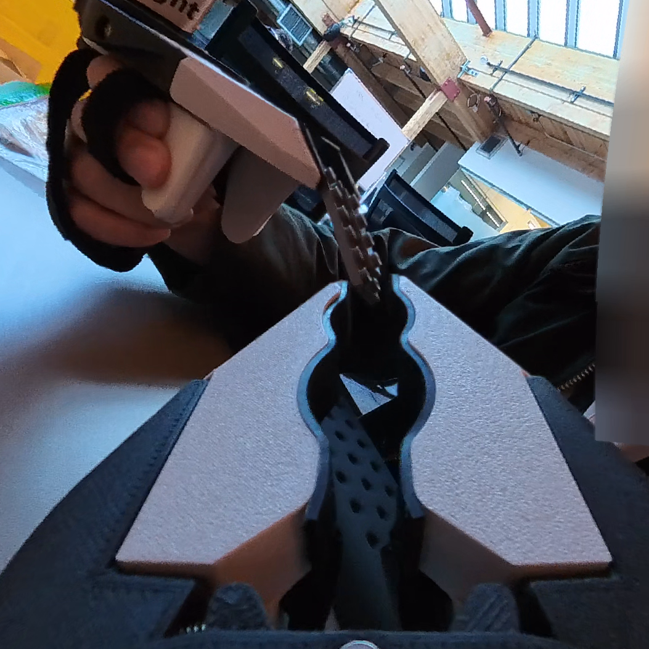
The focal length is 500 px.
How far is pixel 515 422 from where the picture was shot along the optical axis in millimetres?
82

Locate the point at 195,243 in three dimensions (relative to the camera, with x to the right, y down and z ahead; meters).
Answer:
(-0.087, -0.056, 0.357)

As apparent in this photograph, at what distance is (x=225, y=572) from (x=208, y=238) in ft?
1.031

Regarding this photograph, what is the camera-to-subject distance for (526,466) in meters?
0.074

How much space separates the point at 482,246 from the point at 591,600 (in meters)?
0.430

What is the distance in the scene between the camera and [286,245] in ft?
1.293

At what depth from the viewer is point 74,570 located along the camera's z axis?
6.7 centimetres

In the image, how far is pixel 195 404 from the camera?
9.2 centimetres

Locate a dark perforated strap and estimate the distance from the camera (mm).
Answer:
(362, 473), 319 mm

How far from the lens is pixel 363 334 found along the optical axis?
0.465 metres

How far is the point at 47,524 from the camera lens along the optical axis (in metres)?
0.074

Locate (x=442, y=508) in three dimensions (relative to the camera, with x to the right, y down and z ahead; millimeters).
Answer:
(17, 26, 69)

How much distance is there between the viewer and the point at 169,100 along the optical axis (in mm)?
195
